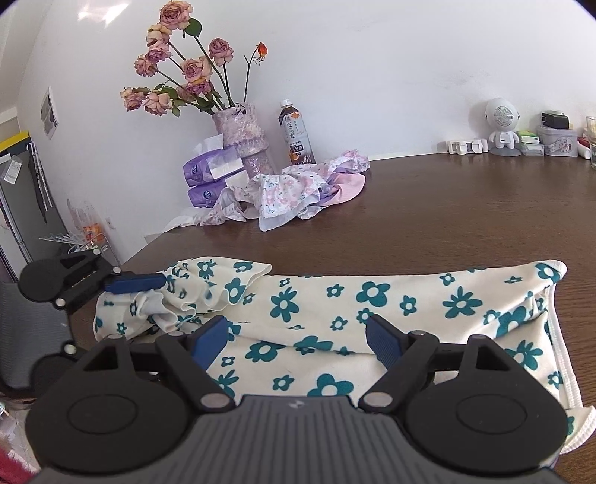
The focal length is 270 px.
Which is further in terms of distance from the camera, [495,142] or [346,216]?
[495,142]

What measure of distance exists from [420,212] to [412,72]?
426mm

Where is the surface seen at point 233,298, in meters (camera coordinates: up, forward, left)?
(-0.047, 0.271, 0.063)

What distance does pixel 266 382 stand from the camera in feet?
0.584

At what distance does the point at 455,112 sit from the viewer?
1.760 feet

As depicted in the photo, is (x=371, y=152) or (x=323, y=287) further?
(x=371, y=152)

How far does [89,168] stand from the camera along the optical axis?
1.297 metres

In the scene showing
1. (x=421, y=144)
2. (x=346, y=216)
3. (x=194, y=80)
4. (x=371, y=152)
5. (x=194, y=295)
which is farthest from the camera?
(x=371, y=152)

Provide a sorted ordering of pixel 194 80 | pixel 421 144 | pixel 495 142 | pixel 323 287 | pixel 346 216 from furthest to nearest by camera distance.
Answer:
pixel 421 144 → pixel 194 80 → pixel 495 142 → pixel 346 216 → pixel 323 287

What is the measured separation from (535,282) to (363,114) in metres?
0.614

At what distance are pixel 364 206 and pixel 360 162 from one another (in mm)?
179

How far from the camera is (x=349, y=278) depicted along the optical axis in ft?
0.789

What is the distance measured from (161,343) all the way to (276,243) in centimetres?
32.5

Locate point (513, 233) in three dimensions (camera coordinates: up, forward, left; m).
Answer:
(0.021, 0.247, -0.246)

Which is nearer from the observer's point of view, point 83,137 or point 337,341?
point 337,341

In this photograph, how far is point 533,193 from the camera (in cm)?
30.5

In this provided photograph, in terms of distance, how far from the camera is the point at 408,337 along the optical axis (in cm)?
9.2

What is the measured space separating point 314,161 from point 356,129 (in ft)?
0.477

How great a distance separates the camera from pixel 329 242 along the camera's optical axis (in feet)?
1.175

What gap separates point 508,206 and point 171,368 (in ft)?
1.336

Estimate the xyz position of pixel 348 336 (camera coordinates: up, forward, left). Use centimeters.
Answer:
(-6.3, 19.8, -3.8)

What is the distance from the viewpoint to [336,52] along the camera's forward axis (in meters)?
0.563

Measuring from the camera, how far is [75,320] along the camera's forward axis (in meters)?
0.382
